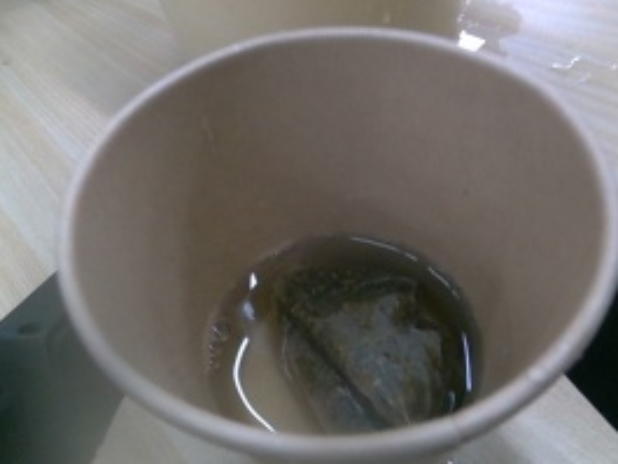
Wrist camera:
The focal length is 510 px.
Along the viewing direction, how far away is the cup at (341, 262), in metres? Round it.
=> 0.11 m
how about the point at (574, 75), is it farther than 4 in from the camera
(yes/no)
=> Yes
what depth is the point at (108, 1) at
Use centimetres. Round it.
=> 29 cm
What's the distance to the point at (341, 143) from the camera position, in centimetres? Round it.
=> 10 cm
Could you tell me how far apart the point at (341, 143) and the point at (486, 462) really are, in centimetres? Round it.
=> 8 cm
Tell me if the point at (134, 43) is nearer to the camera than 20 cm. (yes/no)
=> No
